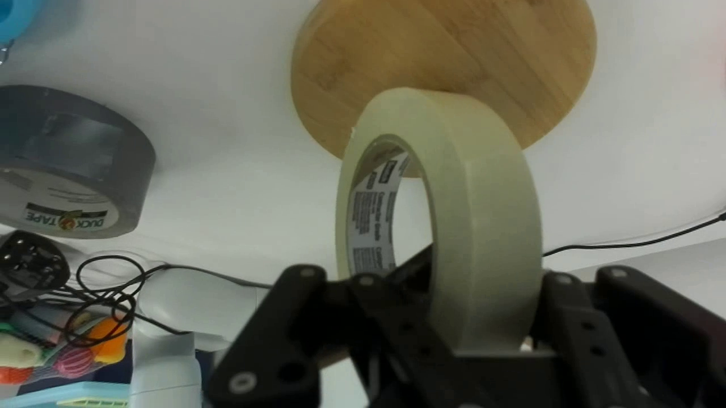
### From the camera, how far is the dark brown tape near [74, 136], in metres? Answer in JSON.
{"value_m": 0.227}

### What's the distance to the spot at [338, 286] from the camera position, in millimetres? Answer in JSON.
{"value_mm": 129}

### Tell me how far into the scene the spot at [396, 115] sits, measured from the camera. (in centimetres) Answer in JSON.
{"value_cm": 16.0}

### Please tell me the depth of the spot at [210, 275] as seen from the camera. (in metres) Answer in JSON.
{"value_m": 0.517}

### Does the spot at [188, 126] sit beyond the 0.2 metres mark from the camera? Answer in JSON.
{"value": true}

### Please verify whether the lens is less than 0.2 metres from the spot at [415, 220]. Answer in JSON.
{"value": false}

